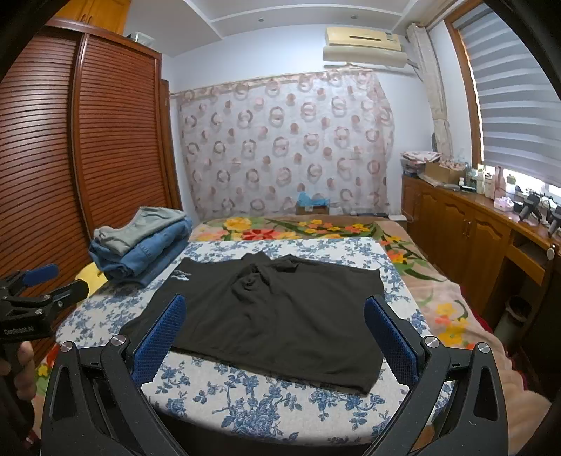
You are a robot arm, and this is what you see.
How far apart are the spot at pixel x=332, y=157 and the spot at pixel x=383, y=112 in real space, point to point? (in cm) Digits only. 76
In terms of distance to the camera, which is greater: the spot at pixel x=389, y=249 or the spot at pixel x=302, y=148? spot at pixel x=302, y=148
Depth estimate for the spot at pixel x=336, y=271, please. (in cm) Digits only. 40
